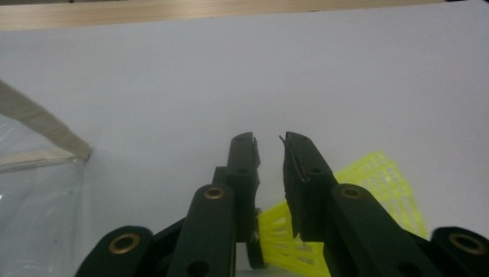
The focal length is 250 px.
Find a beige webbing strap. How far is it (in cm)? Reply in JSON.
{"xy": [19, 107], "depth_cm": 9.5}
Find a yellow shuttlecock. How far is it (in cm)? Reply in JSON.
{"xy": [373, 172], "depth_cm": 16.2}
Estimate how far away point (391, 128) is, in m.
0.188
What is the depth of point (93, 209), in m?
0.132
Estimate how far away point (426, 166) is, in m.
0.168
